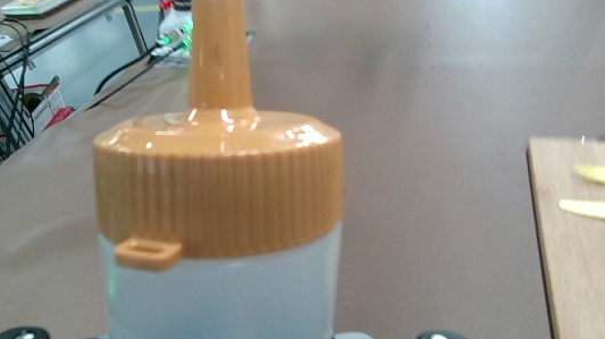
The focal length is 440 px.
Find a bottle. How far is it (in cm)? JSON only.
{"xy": [221, 197], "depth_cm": 6.9}
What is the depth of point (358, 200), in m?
0.586
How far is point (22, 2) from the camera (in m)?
1.757
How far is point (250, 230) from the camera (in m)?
0.071
